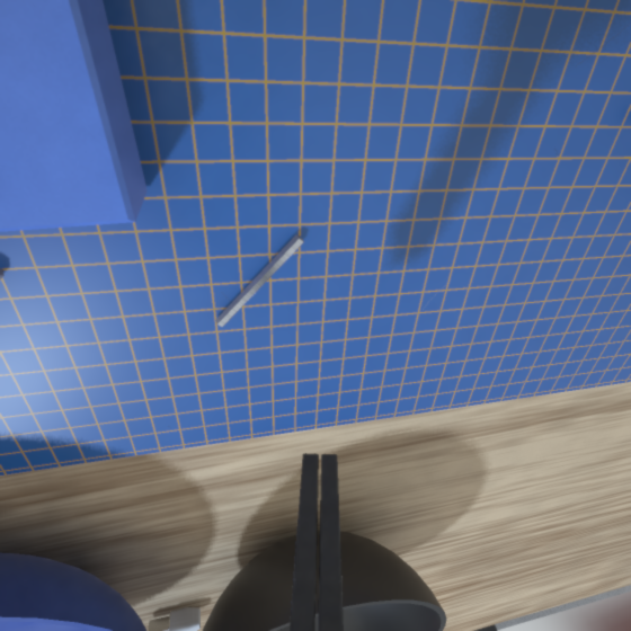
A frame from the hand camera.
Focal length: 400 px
The sideways and vertical offset from the gripper's axis to the bowl at column 362, row 581 is 1.9cm to the right and 9.7cm down.
Relative to my fingers, the driver bit at column 260, row 280 is on my left.
To center the plug at column 178, row 621 on the tool axis, the gripper moves 8.4cm to the left and 18.1cm down.
Measured sideways from the fingers, the position of the spot at pixel column 532, row 25 is 5.3cm to the right.
With the gripper as reference, the spot at pixel column 228, row 625 sits to the left.
The off-center distance of the spot at pixel column 86, row 497 from the gripper centerline is 9.9cm to the left.
The end-effector-frame vertical offset from the gripper line to the driver bit at column 260, row 280 comes out to 4.3cm up.
In the gripper frame, the vertical correction needed to align with the spot at pixel column 532, row 25 is 10.9cm up.
